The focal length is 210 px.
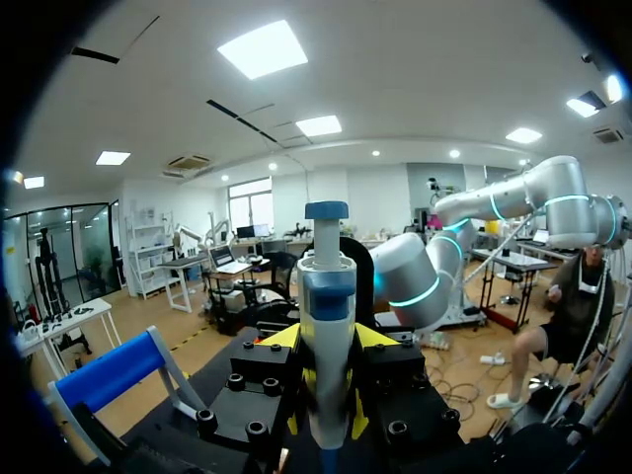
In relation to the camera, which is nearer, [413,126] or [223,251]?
[223,251]

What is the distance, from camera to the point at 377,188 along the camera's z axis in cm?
508.2

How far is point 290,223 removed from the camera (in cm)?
562.3

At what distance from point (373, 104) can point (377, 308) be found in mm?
2543

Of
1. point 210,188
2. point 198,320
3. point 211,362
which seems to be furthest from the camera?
point 210,188

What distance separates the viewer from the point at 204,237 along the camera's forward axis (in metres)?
2.561

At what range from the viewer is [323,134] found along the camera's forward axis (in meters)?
3.218

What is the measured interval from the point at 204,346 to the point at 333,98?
10.368 ft

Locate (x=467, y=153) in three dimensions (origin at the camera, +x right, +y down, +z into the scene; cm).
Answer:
(319.8, -212.5, 361.3)

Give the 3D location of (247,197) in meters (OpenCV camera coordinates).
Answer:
(-2.298, -1.435, 5.694)

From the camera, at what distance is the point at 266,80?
4.968 ft

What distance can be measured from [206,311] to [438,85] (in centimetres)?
424.2

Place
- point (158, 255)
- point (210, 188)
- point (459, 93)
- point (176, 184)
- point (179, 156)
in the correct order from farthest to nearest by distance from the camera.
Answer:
point (210, 188)
point (176, 184)
point (158, 255)
point (179, 156)
point (459, 93)

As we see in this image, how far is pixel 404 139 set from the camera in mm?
3257

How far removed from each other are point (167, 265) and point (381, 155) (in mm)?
4692

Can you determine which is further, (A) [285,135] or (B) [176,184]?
(B) [176,184]

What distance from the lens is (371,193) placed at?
16.808ft

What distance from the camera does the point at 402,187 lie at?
16.336ft

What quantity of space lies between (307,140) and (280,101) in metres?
1.470

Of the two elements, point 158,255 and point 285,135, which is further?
point 158,255

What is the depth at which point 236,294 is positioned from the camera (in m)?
2.547

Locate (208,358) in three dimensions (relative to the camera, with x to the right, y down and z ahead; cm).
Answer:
(-112.8, 107.3, 157.5)

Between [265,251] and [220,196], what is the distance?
2400 mm
